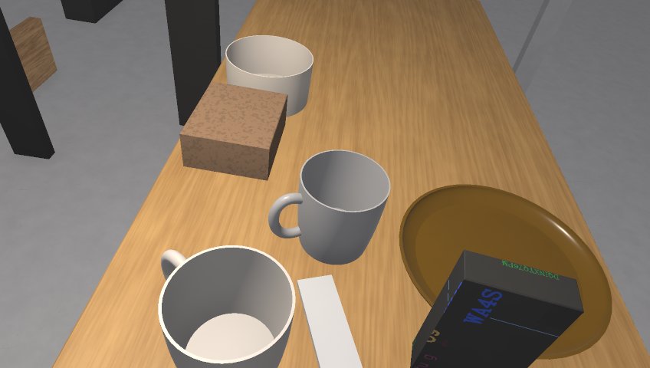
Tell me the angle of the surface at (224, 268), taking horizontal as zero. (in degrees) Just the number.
88
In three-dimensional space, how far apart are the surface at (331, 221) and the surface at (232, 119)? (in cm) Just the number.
19.7
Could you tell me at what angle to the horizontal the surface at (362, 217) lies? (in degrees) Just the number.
89
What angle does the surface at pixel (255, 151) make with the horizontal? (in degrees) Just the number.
90
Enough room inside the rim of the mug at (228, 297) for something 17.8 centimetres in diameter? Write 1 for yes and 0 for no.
0
